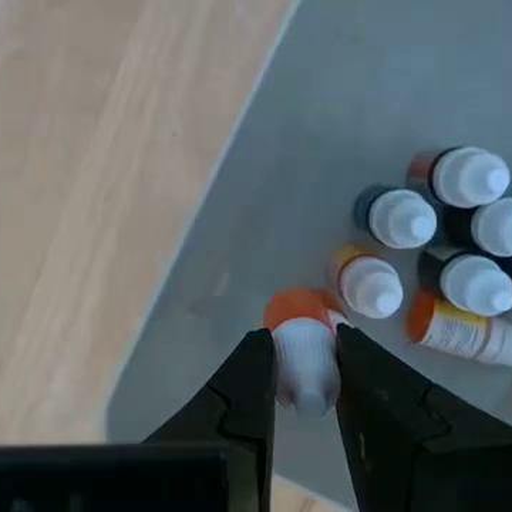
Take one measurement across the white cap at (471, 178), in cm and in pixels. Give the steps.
Actual size: about 1.8 cm
Edge pixels: (471, 148), (471, 206)
Size in pixels = 206 - 148 = 58 px
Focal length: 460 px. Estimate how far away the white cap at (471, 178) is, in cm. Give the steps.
Distance = focal length * actual size / size in pixels = 460 * 1.8 / 58 = 14.3 cm
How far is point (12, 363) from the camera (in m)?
0.19
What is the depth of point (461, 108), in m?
0.16
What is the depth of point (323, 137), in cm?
16.6
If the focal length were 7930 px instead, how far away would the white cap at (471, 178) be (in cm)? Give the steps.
Distance = focal length * actual size / size in pixels = 7930 * 1.8 / 58 = 246.1 cm
